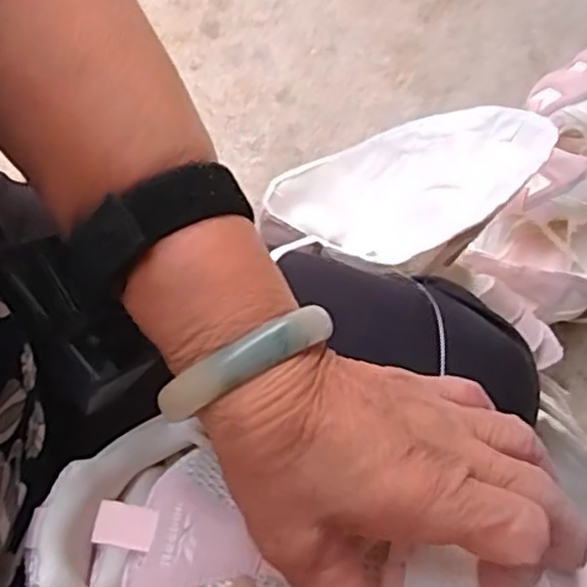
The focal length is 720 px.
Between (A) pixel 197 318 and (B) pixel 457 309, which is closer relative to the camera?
(A) pixel 197 318

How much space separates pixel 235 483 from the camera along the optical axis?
0.762 feet

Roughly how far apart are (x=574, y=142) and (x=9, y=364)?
665mm

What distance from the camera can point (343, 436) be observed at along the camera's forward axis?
22.9 centimetres

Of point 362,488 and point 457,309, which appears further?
point 457,309

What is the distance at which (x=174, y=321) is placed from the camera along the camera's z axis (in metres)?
0.234

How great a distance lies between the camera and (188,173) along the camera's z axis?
0.241m

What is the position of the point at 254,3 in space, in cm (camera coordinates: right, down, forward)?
(-5.1, -38.0, 93.5)

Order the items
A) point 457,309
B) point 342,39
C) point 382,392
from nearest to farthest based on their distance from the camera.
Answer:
1. point 382,392
2. point 457,309
3. point 342,39

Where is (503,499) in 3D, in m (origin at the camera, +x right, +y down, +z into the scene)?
(0.067, 0.066, 0.233)

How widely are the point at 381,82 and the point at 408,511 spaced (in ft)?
2.623

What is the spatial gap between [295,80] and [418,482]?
764 mm

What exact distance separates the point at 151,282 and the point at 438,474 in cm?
11.0

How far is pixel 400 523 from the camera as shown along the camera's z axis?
223mm

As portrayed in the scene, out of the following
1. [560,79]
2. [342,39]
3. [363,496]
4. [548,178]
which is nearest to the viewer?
[363,496]

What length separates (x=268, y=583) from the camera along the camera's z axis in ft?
0.868

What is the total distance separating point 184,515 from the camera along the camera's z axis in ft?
0.885

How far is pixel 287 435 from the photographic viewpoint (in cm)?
22.7

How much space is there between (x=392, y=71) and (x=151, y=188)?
0.774 m

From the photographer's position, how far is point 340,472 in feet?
0.740

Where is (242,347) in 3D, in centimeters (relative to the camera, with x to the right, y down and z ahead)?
(-1.7, 1.7, 23.2)

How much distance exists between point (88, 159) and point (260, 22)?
0.761 m
